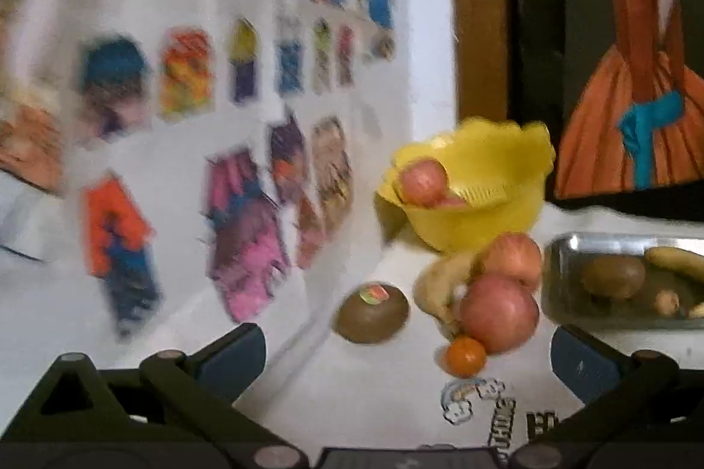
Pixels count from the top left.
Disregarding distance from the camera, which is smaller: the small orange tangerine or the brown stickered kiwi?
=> the small orange tangerine
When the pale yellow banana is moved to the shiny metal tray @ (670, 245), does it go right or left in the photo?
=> right
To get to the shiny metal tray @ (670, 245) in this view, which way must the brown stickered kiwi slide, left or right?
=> right
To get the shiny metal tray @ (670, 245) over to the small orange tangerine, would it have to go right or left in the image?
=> left
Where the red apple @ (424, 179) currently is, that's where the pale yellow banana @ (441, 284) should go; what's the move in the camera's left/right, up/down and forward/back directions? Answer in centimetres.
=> left 1.3 cm, up 10.9 cm, forward 8.8 cm
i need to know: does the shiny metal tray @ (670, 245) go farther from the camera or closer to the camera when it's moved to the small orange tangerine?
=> closer
